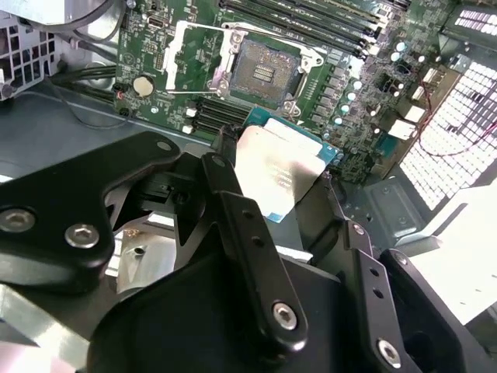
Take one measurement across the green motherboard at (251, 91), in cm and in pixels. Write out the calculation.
Real span ≈ 29.7 cm
Edges: (117, 91), (407, 91)
Span in pixels = 407 - 117 = 290 px
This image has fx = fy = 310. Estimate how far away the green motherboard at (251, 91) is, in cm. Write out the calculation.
Depth = focal length · real span / span in pixels = 310 · 29.7 / 290 = 31.7 cm
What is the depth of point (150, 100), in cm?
32.8
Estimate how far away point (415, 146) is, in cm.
30.4
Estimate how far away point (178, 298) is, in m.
0.065
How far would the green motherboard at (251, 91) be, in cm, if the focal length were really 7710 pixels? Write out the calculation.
Depth = focal length · real span / span in pixels = 7710 · 29.7 / 290 = 789.6 cm
